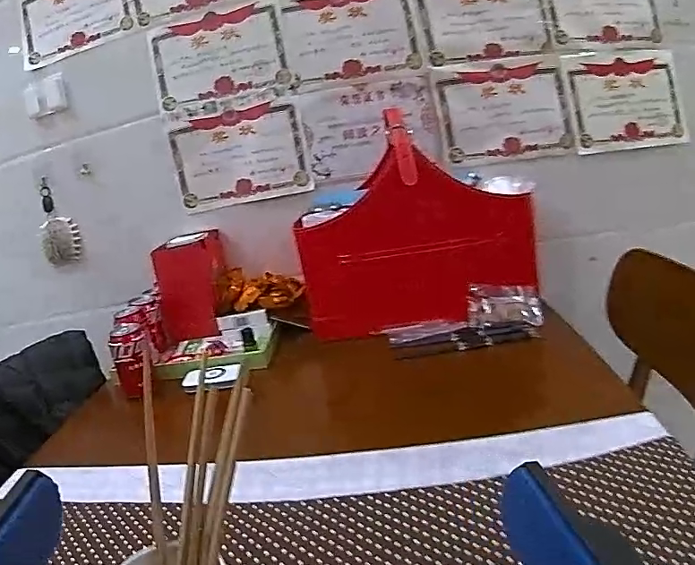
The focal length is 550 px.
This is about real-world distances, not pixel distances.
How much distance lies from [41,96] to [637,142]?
1295 mm

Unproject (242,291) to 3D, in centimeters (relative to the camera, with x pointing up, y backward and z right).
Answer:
(-1.6, -104.3, -20.0)

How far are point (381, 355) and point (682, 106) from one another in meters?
0.864

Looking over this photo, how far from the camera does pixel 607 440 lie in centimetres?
52.9

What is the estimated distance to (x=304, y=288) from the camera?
1.050 m

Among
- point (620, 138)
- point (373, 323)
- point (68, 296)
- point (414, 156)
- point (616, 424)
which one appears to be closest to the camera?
point (616, 424)

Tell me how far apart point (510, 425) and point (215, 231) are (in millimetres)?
731

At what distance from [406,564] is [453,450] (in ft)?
0.569

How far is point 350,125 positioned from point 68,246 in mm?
678

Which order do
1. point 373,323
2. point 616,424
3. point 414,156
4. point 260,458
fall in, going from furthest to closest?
point 373,323 → point 414,156 → point 260,458 → point 616,424

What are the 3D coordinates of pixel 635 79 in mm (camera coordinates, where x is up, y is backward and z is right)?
(431, -1002, 617)

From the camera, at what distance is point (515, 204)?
88.9 cm

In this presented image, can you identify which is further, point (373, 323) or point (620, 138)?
point (620, 138)

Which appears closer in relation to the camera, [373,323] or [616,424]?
[616,424]

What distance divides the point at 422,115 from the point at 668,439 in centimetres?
75.7

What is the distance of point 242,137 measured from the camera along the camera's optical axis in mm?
1072

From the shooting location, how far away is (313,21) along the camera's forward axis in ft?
3.297

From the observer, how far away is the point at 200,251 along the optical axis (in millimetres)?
1009

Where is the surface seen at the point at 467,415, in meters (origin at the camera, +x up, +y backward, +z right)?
(-0.158, -0.650, 0.149)

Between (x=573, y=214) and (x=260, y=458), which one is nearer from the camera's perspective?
(x=260, y=458)

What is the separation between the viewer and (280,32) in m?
1.013

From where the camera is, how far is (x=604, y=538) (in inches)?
3.23

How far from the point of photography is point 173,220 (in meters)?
1.123
